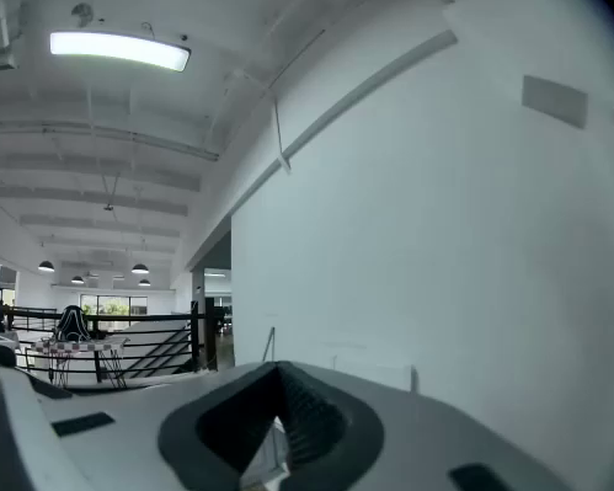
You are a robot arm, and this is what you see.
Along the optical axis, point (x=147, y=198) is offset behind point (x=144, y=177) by 0.9 meters.
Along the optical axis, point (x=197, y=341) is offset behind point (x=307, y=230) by 1.4 meters.
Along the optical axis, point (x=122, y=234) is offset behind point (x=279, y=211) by 2.9 meters.
